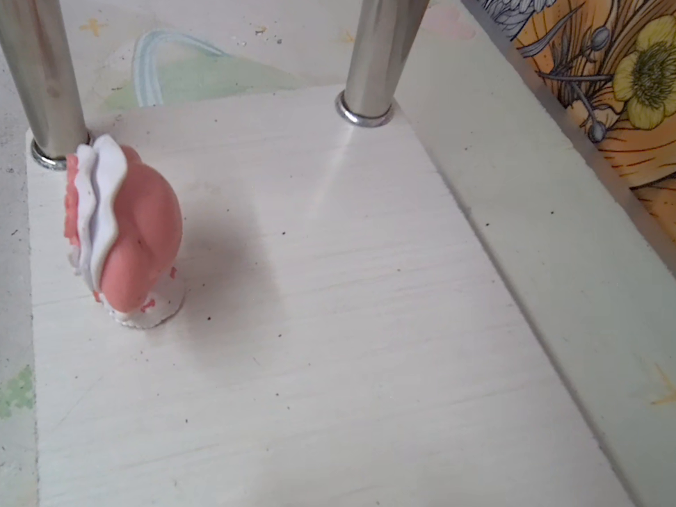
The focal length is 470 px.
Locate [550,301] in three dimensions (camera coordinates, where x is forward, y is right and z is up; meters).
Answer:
(0.317, 0.121, -0.030)

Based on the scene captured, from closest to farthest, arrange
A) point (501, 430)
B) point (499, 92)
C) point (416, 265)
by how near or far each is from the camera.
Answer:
point (501, 430) < point (416, 265) < point (499, 92)

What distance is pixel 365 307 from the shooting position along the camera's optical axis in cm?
20.2

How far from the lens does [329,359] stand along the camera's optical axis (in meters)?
0.183

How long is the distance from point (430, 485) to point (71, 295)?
0.151 metres

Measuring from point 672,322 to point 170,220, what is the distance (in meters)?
0.309

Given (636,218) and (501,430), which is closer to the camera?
(501,430)

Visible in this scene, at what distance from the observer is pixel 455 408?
185mm

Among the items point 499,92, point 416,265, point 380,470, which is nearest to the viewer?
point 380,470

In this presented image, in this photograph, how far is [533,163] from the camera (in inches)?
15.38

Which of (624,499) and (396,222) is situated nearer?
(624,499)

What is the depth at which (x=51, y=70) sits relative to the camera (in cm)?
18.1

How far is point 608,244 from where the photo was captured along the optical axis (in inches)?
14.06

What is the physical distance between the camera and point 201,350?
171 millimetres

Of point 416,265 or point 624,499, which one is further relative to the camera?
point 416,265

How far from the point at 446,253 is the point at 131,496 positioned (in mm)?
164

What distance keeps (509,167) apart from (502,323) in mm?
194

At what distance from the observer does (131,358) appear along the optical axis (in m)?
0.162

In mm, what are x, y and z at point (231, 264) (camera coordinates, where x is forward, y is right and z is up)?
(198, -47, -5)

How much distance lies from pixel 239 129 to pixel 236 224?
6.0 cm

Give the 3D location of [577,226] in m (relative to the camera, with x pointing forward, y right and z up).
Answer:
(0.361, 0.150, 0.012)

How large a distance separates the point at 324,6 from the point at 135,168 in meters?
0.369

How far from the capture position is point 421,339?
19.9 cm
